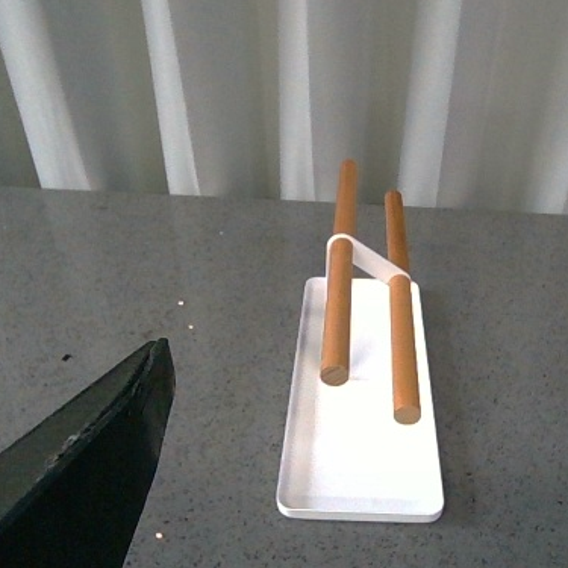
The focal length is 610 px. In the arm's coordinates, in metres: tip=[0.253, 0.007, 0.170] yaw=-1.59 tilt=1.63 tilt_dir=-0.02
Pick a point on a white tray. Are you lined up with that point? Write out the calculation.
White tray: pixel (352, 464)
Spot straight below the gripper: below the picture
Gap right in the picture ≈ -0.004 m
Gap up in the picture ≈ 0.217 m
Picture right, in the arm's axes = (cos(yaw), sin(yaw)) = (cos(-1.59), sin(-1.59)) = (-0.019, -1.000)
Picture up, in the arm's axes = (-sin(yaw), cos(yaw)) = (1.000, -0.019)
Move = gap right × picture right + gap up × picture up = -0.004 × (-0.019, -1.000) + 0.217 × (1.000, -0.019) = (0.217, 0.000) m
Target = tip + move = (0.253, 0.007) + (0.217, 0.000) = (0.470, 0.007) m
Distance to move = √(0.217² + 0.000²) = 0.217 m
Lined up (within 0.02 m)? 0.217 ≥ 0.02, so no
